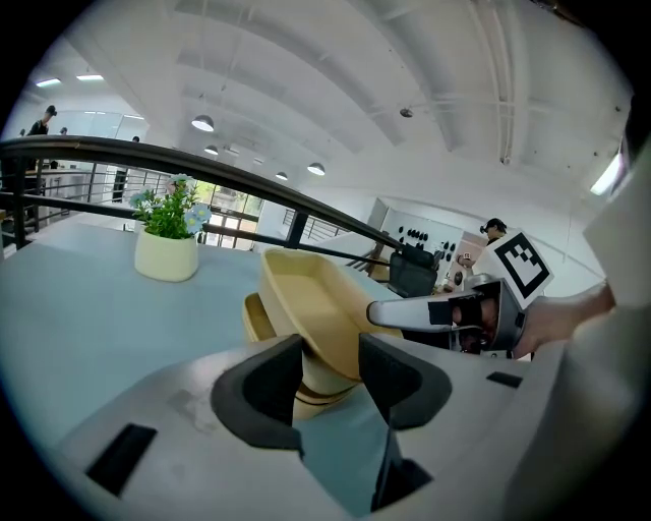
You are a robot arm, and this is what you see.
From the viewpoint of this photo, the surface at (383,147) is 3.616 m away.
From the viewpoint of this photo, the surface at (275,266) is 0.168 m away.
From the viewpoint of this photo, the surface at (448,151) is 2.467 m away.
From the viewpoint of this photo, the surface at (284,192) is 0.586 m away.
From the viewpoint of this photo, the surface at (447,152) is 2.526 m away.
From the viewpoint of this photo, the surface at (404,326) is 0.129 m away.
Measured from the camera, the surface at (243,305) is 0.176 m away.
